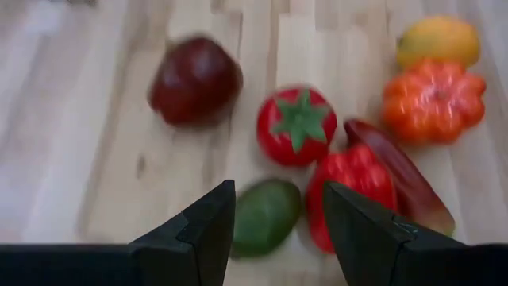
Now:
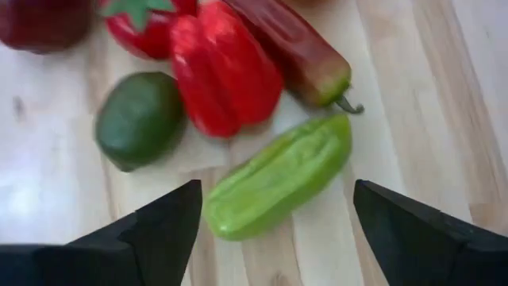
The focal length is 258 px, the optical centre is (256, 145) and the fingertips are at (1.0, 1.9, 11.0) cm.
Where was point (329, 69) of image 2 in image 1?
[439, 219]
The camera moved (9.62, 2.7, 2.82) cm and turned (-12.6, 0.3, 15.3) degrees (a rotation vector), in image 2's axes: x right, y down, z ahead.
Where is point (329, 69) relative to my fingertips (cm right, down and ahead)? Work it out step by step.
Match in image 1: (439, 219)
Lens distortion: small
Corrected for the turn = (439, 219) rotated by (12.6, -0.3, -15.3) degrees = (439, 112)
Parallax in x = 439 - 329 = 110 px
Pixels from centre = 439 - 256 = 183 px
Depth = (focal length * move right - pixels from centre * move ahead) / parallax = (258 * 9.62 - 183 * 2.82) / 110 = (2481.96 - 516.06) / 110 = 1965.9 / 110 = 17.9 cm
Right of the camera = (x - centre x) * depth / focal length = (329 - 256) * 17.9 / 258 = 5.1 cm
Down from the camera = (y - centre y) * depth / focal length = (69 - 145) * 17.9 / 258 = -5.3 cm
From the fingertips = (right, down, depth) - fingertips = (5.1, -5.3, 17.9) - (1.0, 1.9, 11.0) = (4.1, -7.2, 6.9) cm
Between the fingers? no
